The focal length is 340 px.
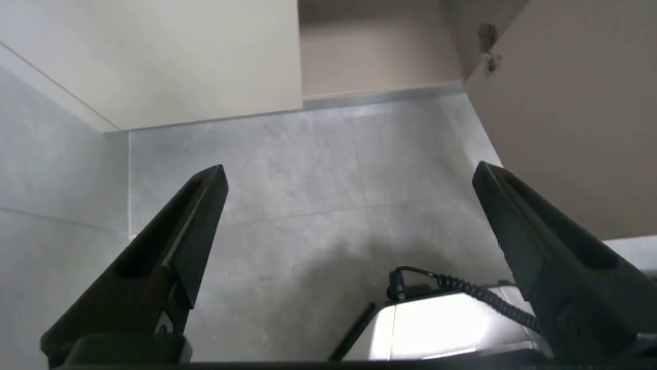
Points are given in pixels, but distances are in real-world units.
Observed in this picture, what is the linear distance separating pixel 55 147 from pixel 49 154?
2.1 cm

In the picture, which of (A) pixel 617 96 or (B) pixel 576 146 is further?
(B) pixel 576 146

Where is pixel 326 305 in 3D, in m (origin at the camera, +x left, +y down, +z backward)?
(0.003, 0.281, -0.789)

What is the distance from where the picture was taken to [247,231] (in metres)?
0.826

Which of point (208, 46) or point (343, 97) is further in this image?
point (343, 97)

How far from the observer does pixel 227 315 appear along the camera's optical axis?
776 mm

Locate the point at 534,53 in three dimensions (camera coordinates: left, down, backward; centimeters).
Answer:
(-36.4, -23.6, -58.3)

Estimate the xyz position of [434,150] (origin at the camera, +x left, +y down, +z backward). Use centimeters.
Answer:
(-28.8, -10.0, -89.9)

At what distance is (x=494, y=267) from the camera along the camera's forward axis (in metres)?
0.827

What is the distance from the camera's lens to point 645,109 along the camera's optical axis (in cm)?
43.6

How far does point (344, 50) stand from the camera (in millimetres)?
816

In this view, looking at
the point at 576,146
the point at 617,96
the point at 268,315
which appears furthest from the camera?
the point at 268,315

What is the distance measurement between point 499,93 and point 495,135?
0.323ft

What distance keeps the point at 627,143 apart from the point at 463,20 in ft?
1.569

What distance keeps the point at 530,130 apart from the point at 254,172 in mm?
629

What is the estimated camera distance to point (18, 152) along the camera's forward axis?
20.33 inches

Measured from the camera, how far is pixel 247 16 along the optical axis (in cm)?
48.6

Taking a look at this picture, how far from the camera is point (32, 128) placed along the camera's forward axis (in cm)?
54.7

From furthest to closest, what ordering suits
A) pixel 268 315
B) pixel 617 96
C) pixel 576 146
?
1. pixel 268 315
2. pixel 576 146
3. pixel 617 96

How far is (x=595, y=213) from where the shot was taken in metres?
0.554

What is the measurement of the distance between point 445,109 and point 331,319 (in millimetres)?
635

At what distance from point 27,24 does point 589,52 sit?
0.788m
